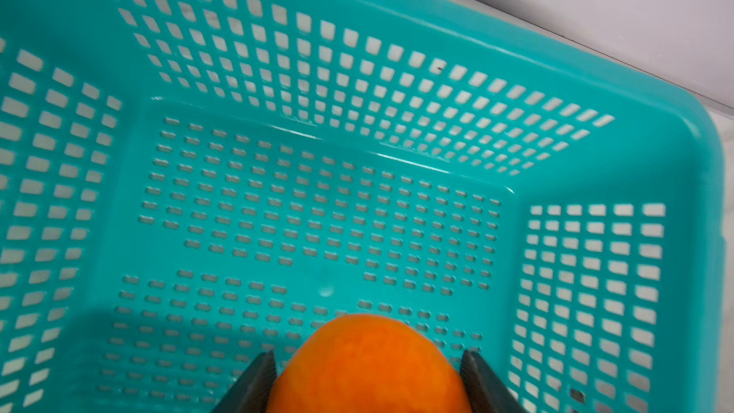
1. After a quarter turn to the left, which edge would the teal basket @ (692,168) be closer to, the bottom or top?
top
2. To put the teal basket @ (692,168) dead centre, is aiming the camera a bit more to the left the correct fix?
no
